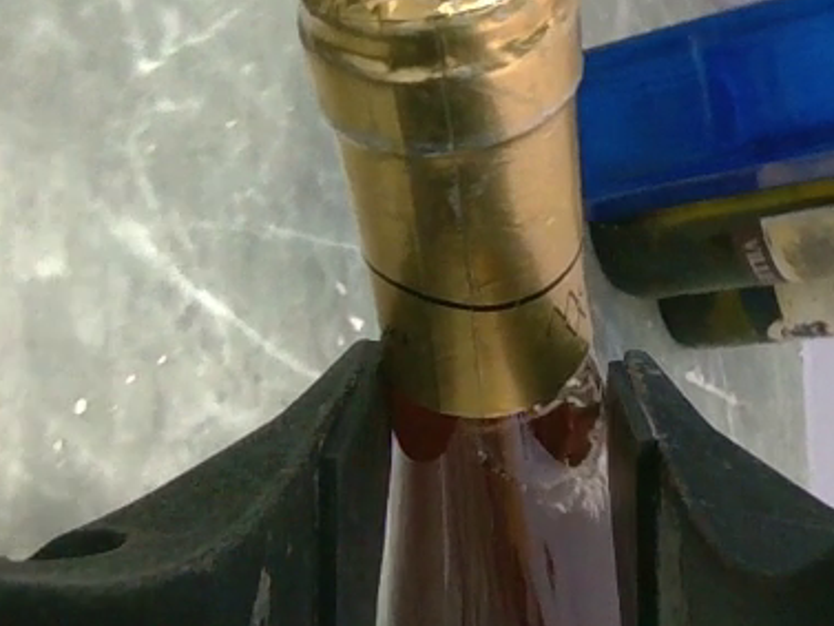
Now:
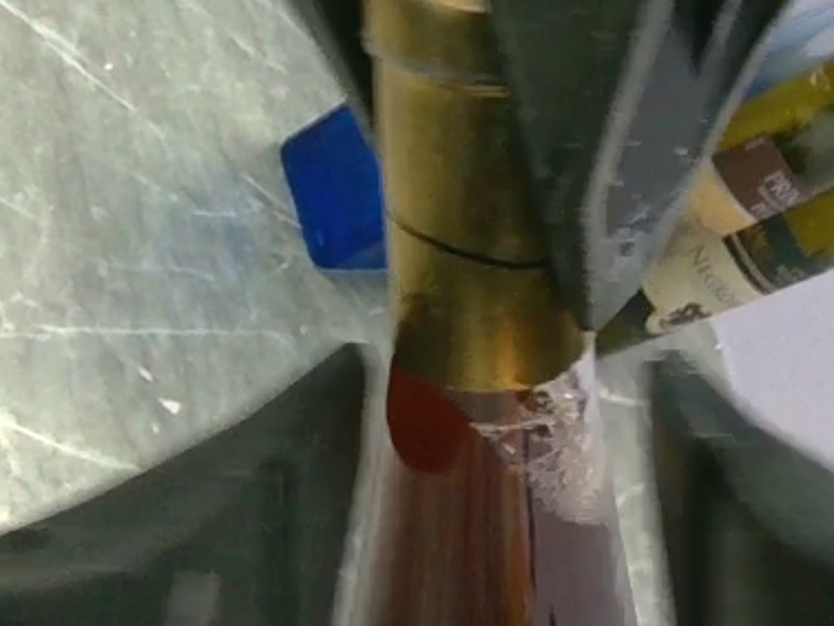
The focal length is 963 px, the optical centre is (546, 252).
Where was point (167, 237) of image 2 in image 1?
hidden
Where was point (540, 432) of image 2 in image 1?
moved
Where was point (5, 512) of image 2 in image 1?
[213, 398]
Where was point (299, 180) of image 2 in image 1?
hidden
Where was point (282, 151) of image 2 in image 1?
hidden
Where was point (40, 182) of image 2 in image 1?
[284, 81]
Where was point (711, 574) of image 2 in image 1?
on the gripper
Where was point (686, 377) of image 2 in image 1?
on the gripper
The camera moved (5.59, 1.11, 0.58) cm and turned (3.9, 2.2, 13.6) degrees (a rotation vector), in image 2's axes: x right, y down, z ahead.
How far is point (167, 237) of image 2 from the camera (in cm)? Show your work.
Match in image 1: hidden, so can't triangulate
Depth ≈ 33.5 cm
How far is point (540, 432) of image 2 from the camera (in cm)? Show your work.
Match in image 1: it moved, so can't triangulate
Depth ≈ 13.3 cm
